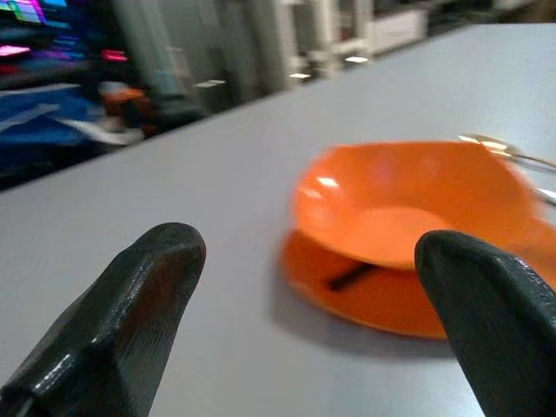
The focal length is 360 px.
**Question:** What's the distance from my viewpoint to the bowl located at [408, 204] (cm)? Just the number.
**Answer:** 35.3

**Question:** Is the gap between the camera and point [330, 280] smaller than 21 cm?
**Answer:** no

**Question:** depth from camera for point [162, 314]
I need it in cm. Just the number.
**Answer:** 7.7

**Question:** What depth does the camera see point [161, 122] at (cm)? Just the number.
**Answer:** 85.2

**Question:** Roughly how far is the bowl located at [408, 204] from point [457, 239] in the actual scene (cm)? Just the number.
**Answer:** 27.7

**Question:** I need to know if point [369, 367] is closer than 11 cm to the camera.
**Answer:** no

